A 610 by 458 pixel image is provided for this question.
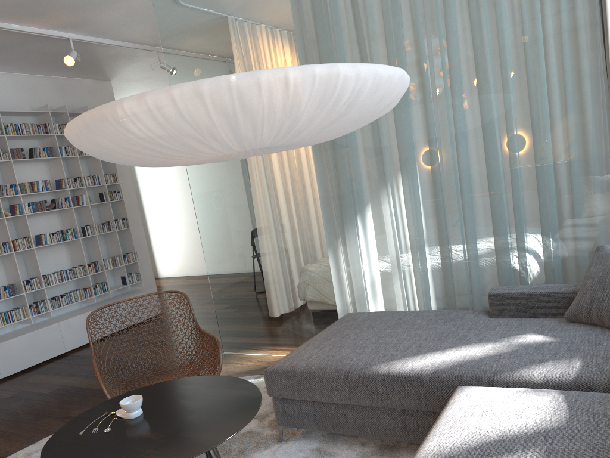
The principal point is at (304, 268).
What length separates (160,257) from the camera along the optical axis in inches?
363

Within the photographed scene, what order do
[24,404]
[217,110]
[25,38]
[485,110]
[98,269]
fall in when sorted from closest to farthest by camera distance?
1. [217,110]
2. [485,110]
3. [24,404]
4. [25,38]
5. [98,269]

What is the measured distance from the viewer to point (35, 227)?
5.35m

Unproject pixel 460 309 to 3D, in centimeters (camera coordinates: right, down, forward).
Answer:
(96, 25, 324)

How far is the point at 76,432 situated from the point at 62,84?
15.7ft

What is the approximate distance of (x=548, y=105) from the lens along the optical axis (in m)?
2.74

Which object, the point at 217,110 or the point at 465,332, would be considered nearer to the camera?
the point at 217,110

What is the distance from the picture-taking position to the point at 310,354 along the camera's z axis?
8.71 ft

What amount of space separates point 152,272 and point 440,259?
14.3 feet

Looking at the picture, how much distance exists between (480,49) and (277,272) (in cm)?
197

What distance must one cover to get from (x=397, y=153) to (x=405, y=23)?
727 mm

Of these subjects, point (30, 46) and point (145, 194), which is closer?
point (30, 46)

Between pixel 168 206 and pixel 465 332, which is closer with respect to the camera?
pixel 465 332

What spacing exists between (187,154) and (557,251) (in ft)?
6.74

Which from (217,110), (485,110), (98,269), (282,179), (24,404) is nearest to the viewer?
(217,110)

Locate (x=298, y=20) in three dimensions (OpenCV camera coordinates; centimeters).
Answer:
(-4, -157, 334)

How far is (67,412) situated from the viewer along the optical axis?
3625mm

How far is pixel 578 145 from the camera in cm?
271

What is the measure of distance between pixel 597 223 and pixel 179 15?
3.09 m

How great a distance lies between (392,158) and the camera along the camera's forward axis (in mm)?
3235

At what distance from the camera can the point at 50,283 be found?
5.24 metres

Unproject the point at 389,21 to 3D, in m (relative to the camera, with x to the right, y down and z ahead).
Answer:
(0.49, -1.43, 3.05)

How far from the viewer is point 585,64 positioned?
2.62m
